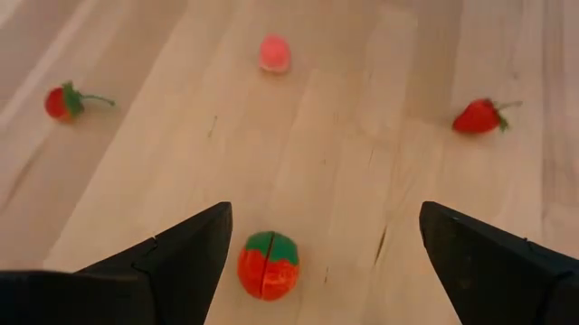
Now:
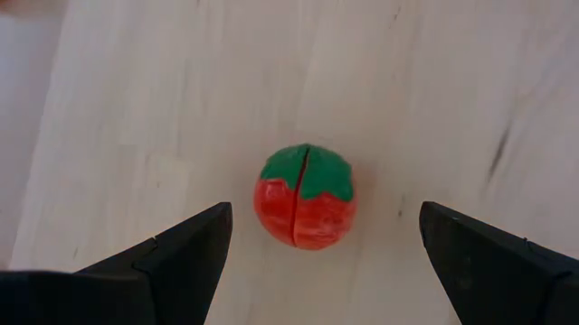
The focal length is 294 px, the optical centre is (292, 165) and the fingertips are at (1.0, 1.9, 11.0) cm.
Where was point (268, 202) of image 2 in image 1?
[248, 264]
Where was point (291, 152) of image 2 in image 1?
[265, 235]
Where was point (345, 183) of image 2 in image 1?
[294, 254]
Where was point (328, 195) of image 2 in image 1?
[285, 260]
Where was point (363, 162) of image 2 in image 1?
[303, 247]
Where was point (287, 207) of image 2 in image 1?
[260, 267]
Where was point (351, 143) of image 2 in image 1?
[298, 234]
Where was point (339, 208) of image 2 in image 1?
[290, 268]
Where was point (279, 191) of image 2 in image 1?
[256, 257]
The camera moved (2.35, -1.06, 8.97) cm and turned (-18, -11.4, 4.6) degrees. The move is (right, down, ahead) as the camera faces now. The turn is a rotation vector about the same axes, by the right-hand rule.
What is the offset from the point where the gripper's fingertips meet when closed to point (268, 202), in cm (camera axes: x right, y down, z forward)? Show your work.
Match in image 1: (248, 264)
Lens distortion: small
Without the rotation = (248, 264) rotated by (18, 11.4, -4.6) degrees = (312, 168)
Shift in x = 312 − 268 = 44 px
Pixels from centre = 312 − 292 = 20 px
Depth = (focal length × move right − pixels from centre × move ahead) / shift = (294 × 2.35 − 20 × 8.97) / 44 = (690.9 − 179.4) / 44 = 511.5 / 44 = 11.6 cm
Right of the camera = (x − centre x) × depth / focal length = (268 − 292) × 11.6 / 294 = -0.9 cm
Down from the camera = (y − centre y) × depth / focal length = (202 − 165) × 11.6 / 294 = 1.5 cm
Offset = (right, down, depth) − fingertips = (-0.9, 1.5, 11.6) − (1.0, 1.9, 11.0) = (-1.9, -0.4, 0.6) cm
Is that point where the fingertips would close? maybe
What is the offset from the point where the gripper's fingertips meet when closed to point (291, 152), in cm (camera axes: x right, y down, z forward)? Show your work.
Match in image 1: (265, 235)
Lens distortion: small
Without the rotation = (265, 235) rotated by (18, 11.4, -4.6) degrees = (326, 141)
Shift in x = 326 − 291 = 35 px
Pixels from centre = 326 − 292 = 34 px
Depth = (focal length × move right − pixels from centre × move ahead) / shift = (294 × 2.35 − 34 × 8.97) / 35 = (690.9 − 304.98) / 35 = 385.92 / 35 = 11.0 cm
Right of the camera = (x − centre x) × depth / focal length = (291 − 292) × 11.0 / 294 = 0.0 cm
Down from the camera = (y − centre y) × depth / focal length = (152 − 165) × 11.0 / 294 = -0.5 cm
Offset = (right, down, depth) − fingertips = (0.0, -0.5, 11.0) − (1.0, 1.9, 11.0) = (-1.0, -2.4, 0.0) cm
Is that point where the fingertips would close? no
